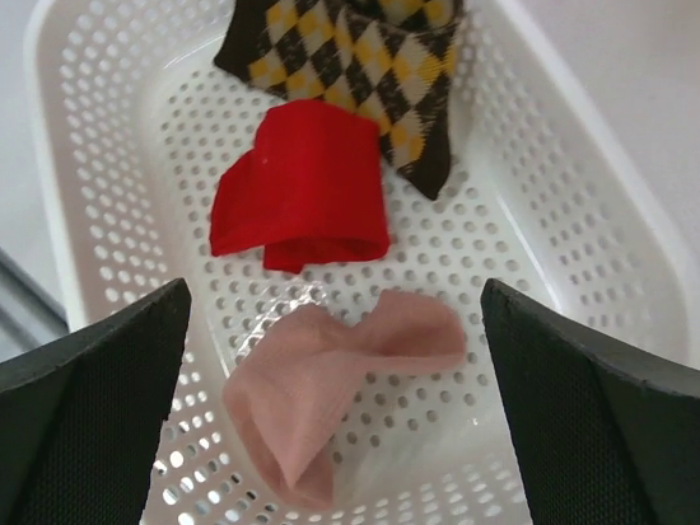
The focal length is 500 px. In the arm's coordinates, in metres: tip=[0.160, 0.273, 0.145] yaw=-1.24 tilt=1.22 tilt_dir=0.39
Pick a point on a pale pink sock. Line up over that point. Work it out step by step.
Pale pink sock: pixel (341, 387)
Spot straight below the gripper: (369, 336)
Offset right in the picture ≈ -0.013 m
Offset up in the picture ≈ -0.025 m
Picture right, in the arm's axes = (cos(yaw), sin(yaw)) = (cos(-1.24), sin(-1.24)) = (0.325, -0.946)
Picture up, in the arm's axes = (-sin(yaw), cos(yaw)) = (0.946, 0.325)
Move = offset right × picture right + offset up × picture up = -0.013 × (0.325, -0.946) + (-0.025) × (0.946, 0.325) = (-0.028, 0.004) m
Target = tip + move = (0.160, 0.273) + (-0.028, 0.004) = (0.132, 0.277) m
Length of the move = √((-0.028)² + 0.004²) = 0.028 m
Lined up before the move (within 0.02 m)? 0.028 ≥ 0.02, so no
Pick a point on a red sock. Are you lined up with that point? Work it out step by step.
Red sock: pixel (304, 187)
Spot straight below the gripper: (369, 336)
Offset right in the picture ≈ -0.027 m
Offset up in the picture ≈ 0.069 m
Picture right, in the arm's axes = (cos(yaw), sin(yaw)) = (cos(-1.24), sin(-1.24)) = (0.325, -0.946)
Picture up, in the arm's axes = (-sin(yaw), cos(yaw)) = (0.946, 0.325)
Move = offset right × picture right + offset up × picture up = -0.027 × (0.325, -0.946) + 0.069 × (0.946, 0.325) = (0.056, 0.048) m
Target = tip + move = (0.160, 0.273) + (0.056, 0.048) = (0.216, 0.321) m
Length of the move = √(0.056² + 0.048²) = 0.074 m
Lined up (within 0.02 m)? 0.074 ≥ 0.02, so no
